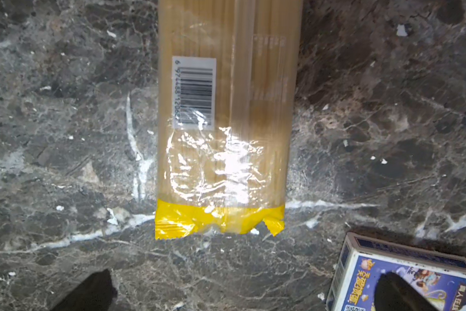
Prompt: how far till the fingertips are even with the lone yellow packet
A) 17.0 cm
B) 4.9 cm
C) 9.1 cm
Response: C) 9.1 cm

Prompt: teleop check: sideways distance from claw to the lone yellow packet, in cm?
Response: 1.0 cm to the left.

Prompt: how much up/down does the arm need to go, in the gripper frame, to face the lone yellow packet straight on
A) 5.8 cm up
B) 5.8 cm down
Response: A) 5.8 cm up

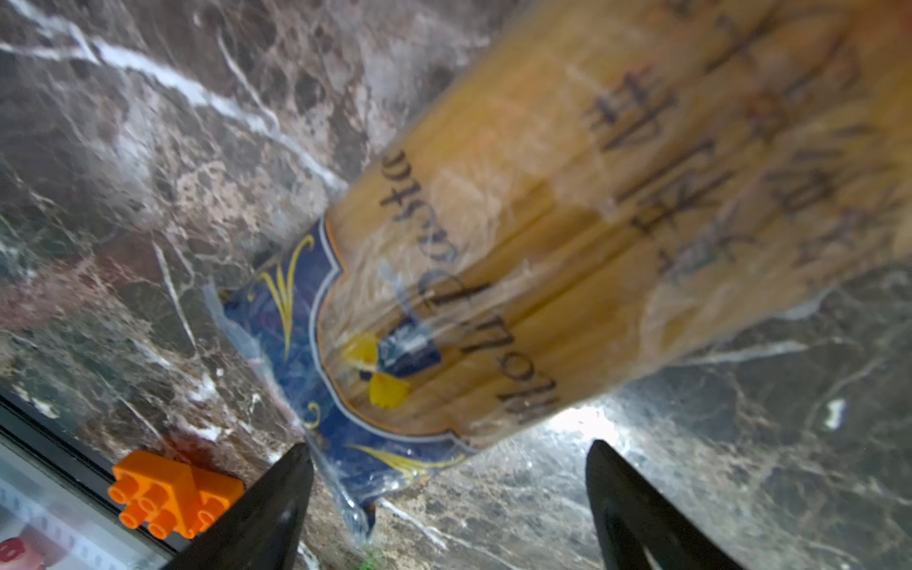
Prompt: teleop check: sideways distance from claw to the pasta packet at [544, 246], in cm?
Response: 1.7 cm to the right.

Prompt: how much up/down does the arm need to go, in the gripper frame, to face the pasta packet at [544, 246] straight on
A) 6.7 cm down
B) 6.7 cm up
Response: B) 6.7 cm up

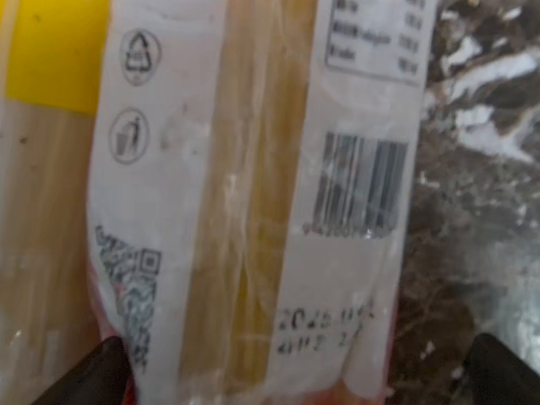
Prompt: teleop check: sideways distance from claw to the outermost red-ended packet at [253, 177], in cm?
Response: 0.8 cm to the left.

Prompt: how much up/down does the arm need to go, in the gripper frame, to face the outermost red-ended packet straight on
A) 5.4 cm down
B) 5.4 cm up
Response: B) 5.4 cm up

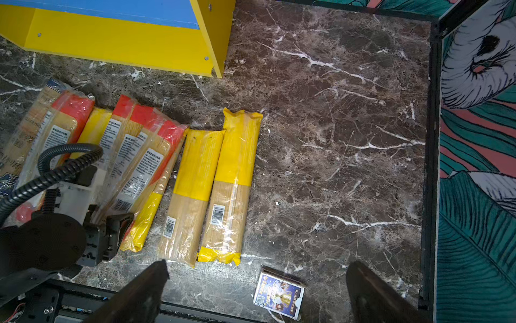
Prompt: teleop check: sideways distance from claw to the small purple-blue card box at [279, 294]?
A) 4.7 cm to the right
B) 4.7 cm to the left
Response: A) 4.7 cm to the right

Prompt: how much up/down does the arm need to go, in the gripper frame, to face the small purple-blue card box at [279, 294] straight on
A) 29.2 cm down
B) 29.2 cm up
Response: A) 29.2 cm down

